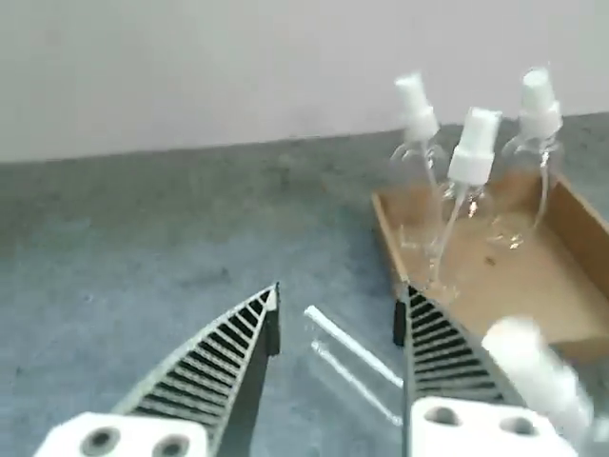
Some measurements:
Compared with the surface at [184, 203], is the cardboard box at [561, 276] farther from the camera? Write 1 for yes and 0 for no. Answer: 0
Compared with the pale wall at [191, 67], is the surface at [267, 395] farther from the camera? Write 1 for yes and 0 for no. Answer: 0
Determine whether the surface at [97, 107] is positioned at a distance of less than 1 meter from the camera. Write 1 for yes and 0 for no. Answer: 1
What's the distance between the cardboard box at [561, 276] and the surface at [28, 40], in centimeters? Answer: About 51.4 centimeters.
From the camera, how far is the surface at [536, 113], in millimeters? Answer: Estimated at 269 millimeters.
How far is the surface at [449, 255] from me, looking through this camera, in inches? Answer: About 13.5 inches from the camera.
